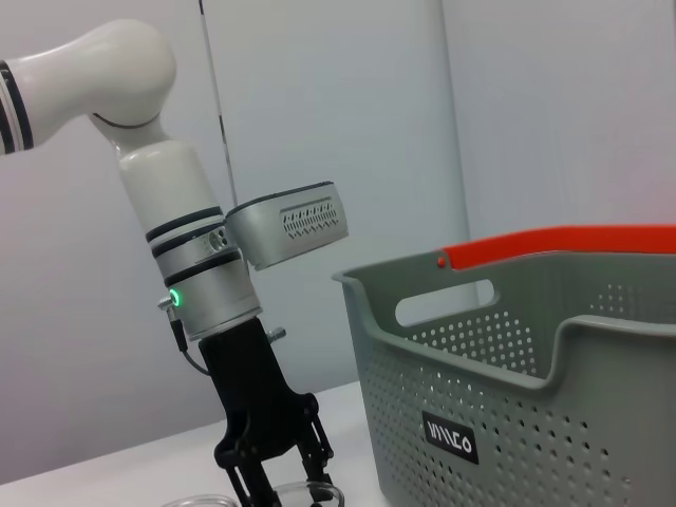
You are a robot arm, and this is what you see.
Operator: closer to camera: the spot at (222, 51) or the spot at (627, 236)?
Robot: The spot at (627, 236)
Operator: Estimate, in the real 3D scene, the distance from the spot at (238, 409) to the spot at (424, 259). In mm, please.
Robot: 215mm
Operator: At what distance from the camera does the spot at (424, 259) appear in mm?
Robot: 583mm
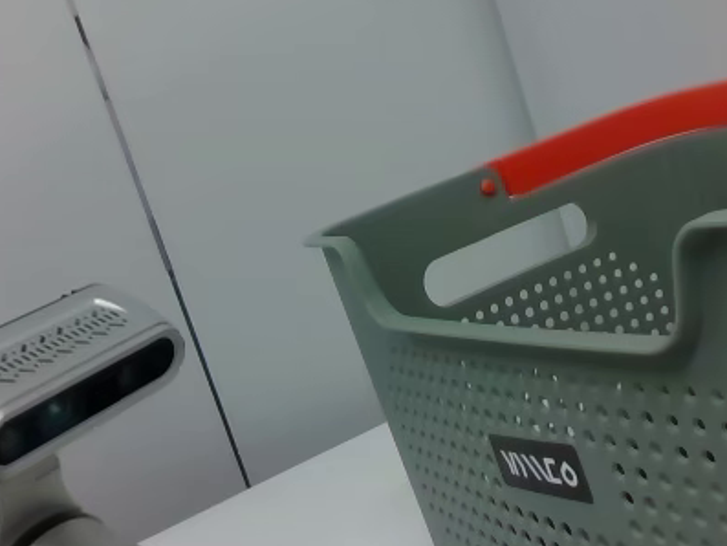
Operator: closer to camera: the spot at (323, 438) or the spot at (515, 180)?
Robot: The spot at (515, 180)
Operator: Estimate, in the real 3D scene, the distance from the spot at (575, 242) to the spot at (515, 180). In mm, please.
Robot: 393mm
Operator: At what distance from the camera does the spot at (178, 35) appear in mm?
Robot: 863mm
